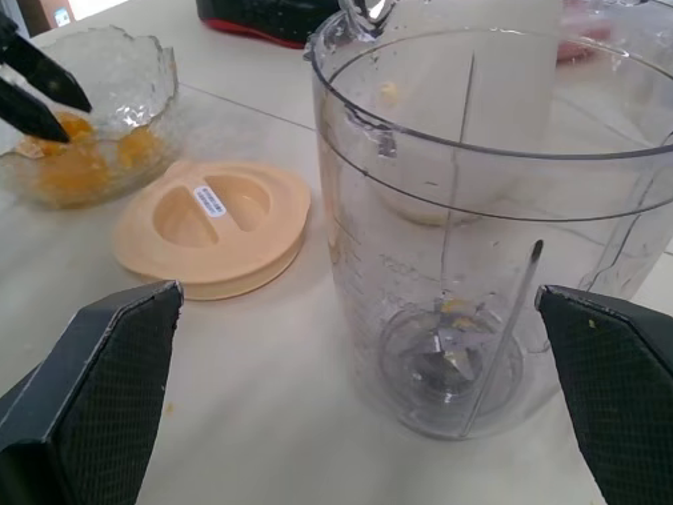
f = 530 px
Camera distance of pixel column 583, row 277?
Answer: 152 millimetres
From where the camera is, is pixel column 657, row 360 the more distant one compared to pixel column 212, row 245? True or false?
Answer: false
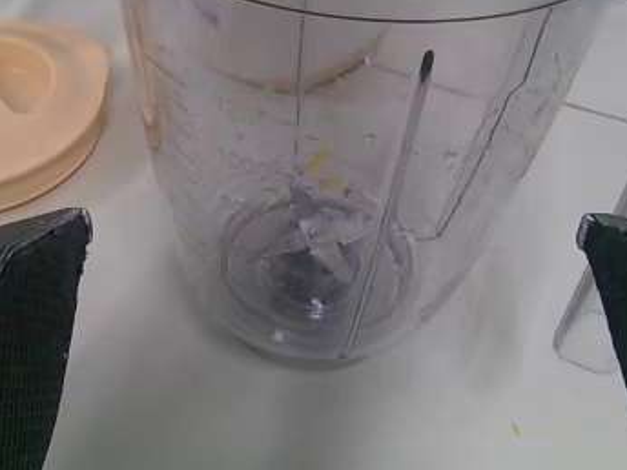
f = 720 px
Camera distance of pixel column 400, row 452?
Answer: 238 millimetres
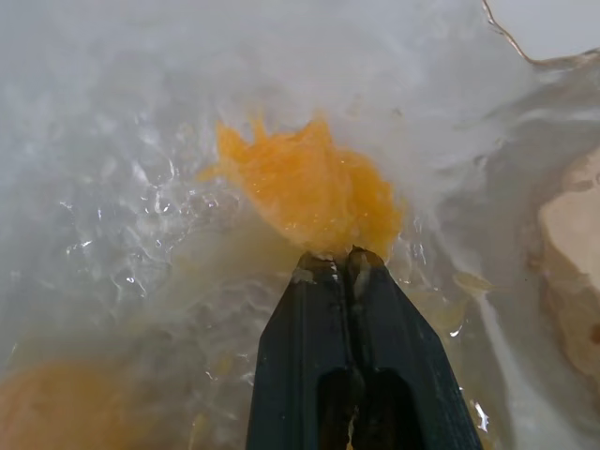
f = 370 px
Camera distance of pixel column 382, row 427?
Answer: 61 millimetres
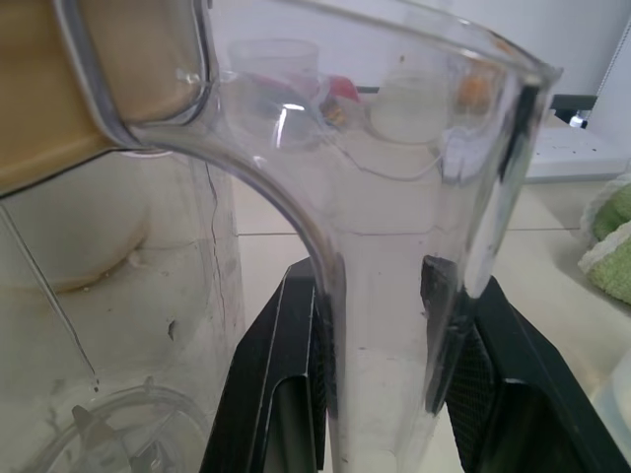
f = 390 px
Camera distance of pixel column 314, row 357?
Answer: 64 millimetres
